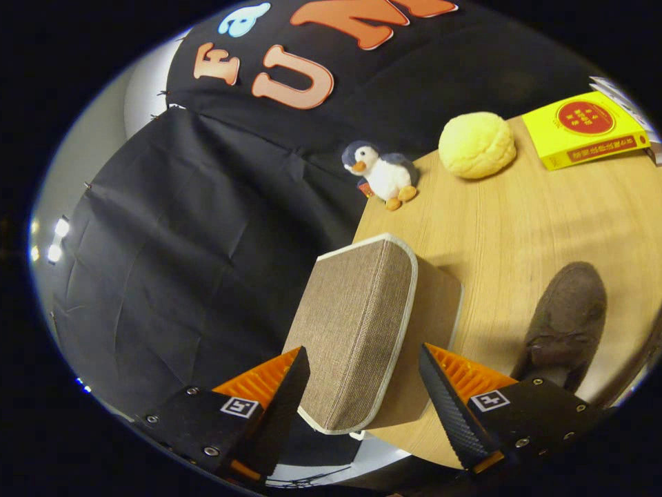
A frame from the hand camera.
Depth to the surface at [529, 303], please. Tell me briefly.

Around 20.3 centimetres.

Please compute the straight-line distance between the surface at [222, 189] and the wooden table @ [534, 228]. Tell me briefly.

~109.9 centimetres

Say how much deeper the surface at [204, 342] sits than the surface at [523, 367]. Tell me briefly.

Close to 58.1 centimetres.

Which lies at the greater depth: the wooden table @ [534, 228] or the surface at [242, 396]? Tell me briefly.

It would be the wooden table @ [534, 228].

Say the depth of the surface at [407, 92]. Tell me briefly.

Its depth is about 49.2 centimetres.

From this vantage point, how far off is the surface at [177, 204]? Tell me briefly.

Approximately 84.3 centimetres.

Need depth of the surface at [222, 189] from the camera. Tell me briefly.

I'd say 92.9 centimetres.

